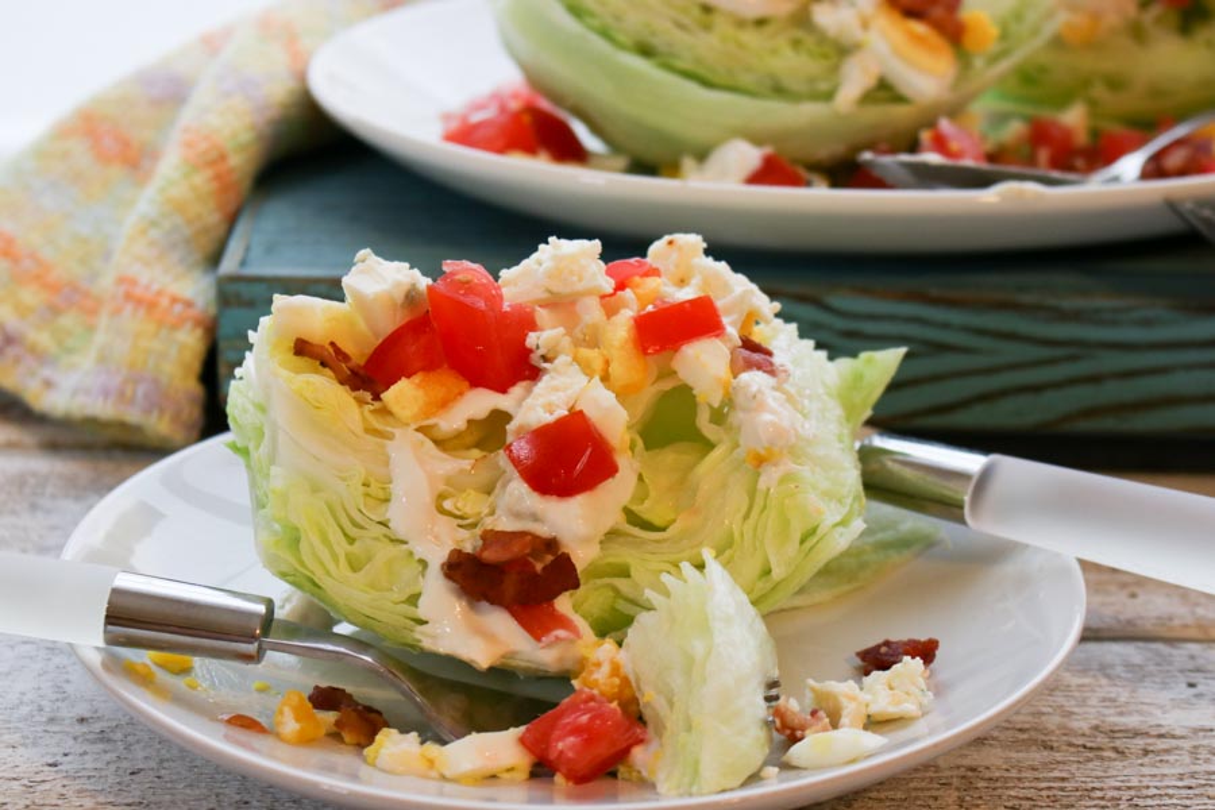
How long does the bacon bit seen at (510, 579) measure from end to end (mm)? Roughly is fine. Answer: 28
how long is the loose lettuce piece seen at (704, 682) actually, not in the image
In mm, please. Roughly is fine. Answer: 48
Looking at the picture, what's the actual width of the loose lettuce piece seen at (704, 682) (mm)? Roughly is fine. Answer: 28
